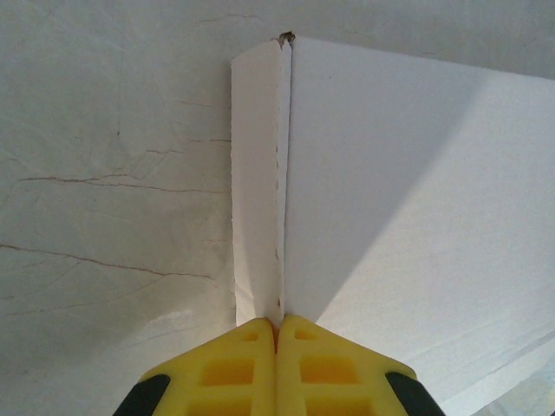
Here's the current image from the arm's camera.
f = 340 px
Looking through the camera, pixel 179,26 is about 9 centimeters away.
The distance of pixel 179,26 from pixel 493,58 is about 16 centimeters.
In this photo, of pixel 77,59 and pixel 493,58, the more distant one is pixel 493,58.
Ranking pixel 457,345 and pixel 186,202 by depth, the farther comes out as pixel 457,345.
The distance from pixel 435,347 to pixel 77,59 is 16 centimeters.
Pixel 435,347 lies at roughly 14 centimeters from the camera.
From the lens, pixel 106,201 is about 9 centimeters away.
The estimated distance from pixel 457,345 to pixel 186,202 is 13 centimeters.
